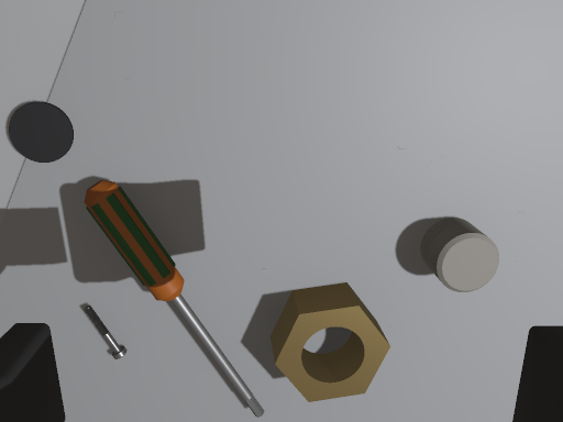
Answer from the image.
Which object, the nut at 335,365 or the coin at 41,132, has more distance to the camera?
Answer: nut
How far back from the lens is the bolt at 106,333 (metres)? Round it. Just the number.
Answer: 0.22
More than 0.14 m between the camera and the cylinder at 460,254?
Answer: Yes
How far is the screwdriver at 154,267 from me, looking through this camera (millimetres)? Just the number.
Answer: 201
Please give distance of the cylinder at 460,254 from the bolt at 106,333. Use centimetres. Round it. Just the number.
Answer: 14
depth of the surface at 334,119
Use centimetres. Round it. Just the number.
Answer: 20
